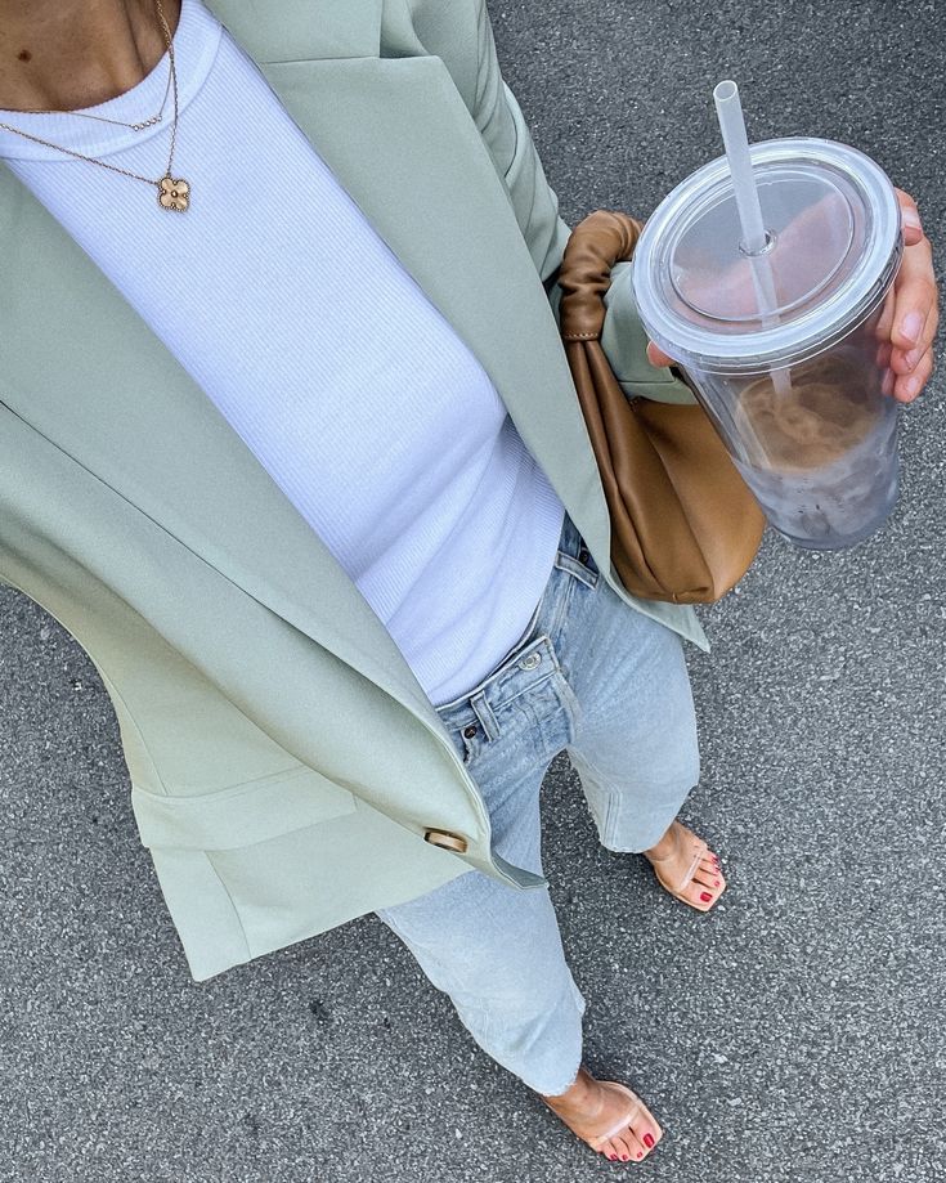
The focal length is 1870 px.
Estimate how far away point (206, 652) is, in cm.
64.9
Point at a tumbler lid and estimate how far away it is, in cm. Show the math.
Position in the image: (798, 258)
Opposite edges: (644, 325), (893, 193)
Size in pixels = √((893 − 644)² + (325 − 193)²) = 282 px
Actual size ≈ 10.2 cm
Distance from the camera = focal length × actual size ÷ size in pixels = 1870 × 10.2 ÷ 282 = 67.6 cm
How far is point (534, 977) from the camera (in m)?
0.922
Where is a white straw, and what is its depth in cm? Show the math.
Position in the image: (749, 210)
Opposite edges: (723, 81), (785, 393)
Size in pixels = √((785 − 723)² + (393 − 81)²) = 318 px
Actual size ≈ 10.9 cm
Distance from the camera = focal length × actual size ÷ size in pixels = 1870 × 10.9 ÷ 318 = 64.1 cm
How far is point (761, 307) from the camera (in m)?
0.663
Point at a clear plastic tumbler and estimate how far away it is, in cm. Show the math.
Position in the image: (792, 339)
Opposite edges: (753, 146), (834, 547)
Size in pixels = √((834 − 753)² + (547 − 146)²) = 409 px
Actual size ≈ 15.1 cm
Distance from the camera = focal length × actual size ÷ size in pixels = 1870 × 15.1 ÷ 409 = 69.0 cm
